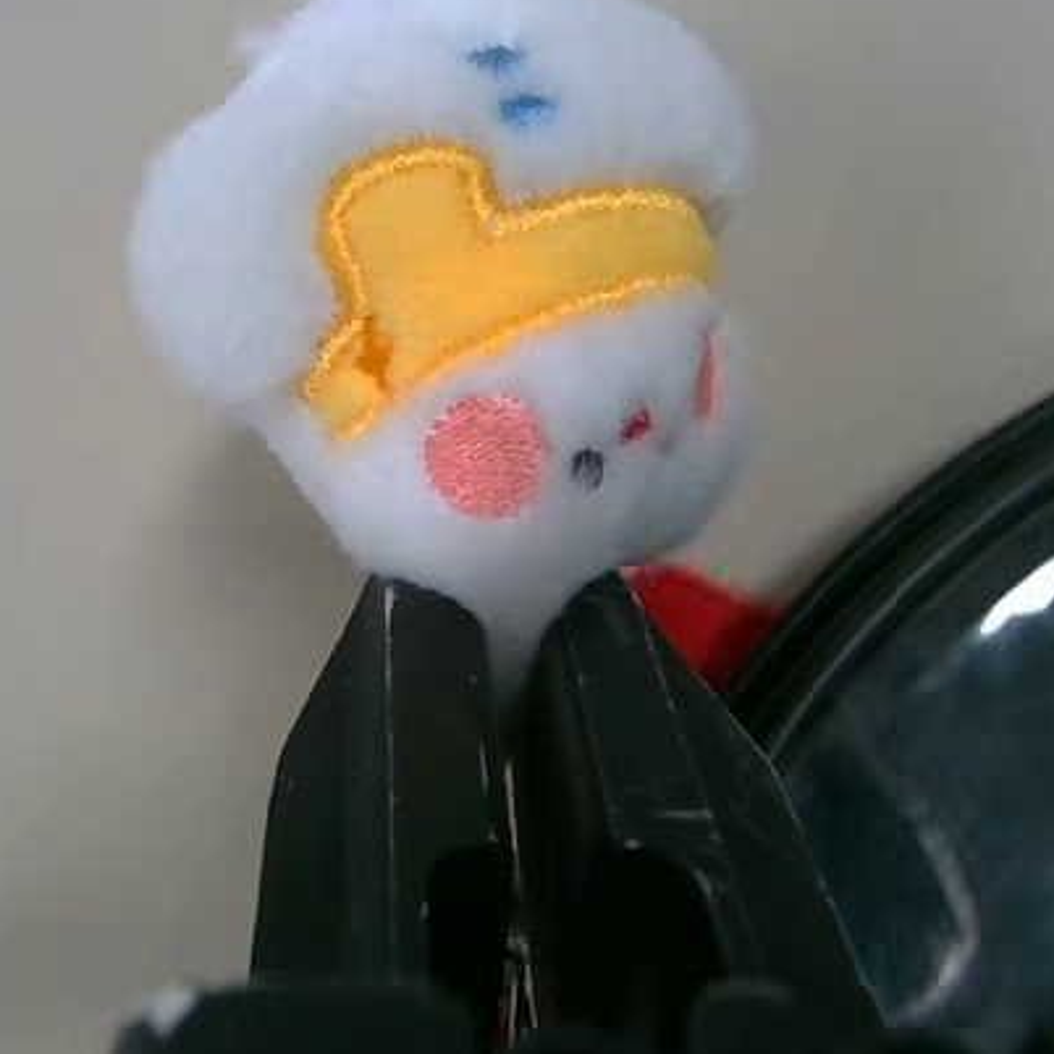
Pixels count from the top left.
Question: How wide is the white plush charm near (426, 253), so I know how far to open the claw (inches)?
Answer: 2.2 inches

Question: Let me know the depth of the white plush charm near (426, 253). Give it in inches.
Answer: 3.2 inches

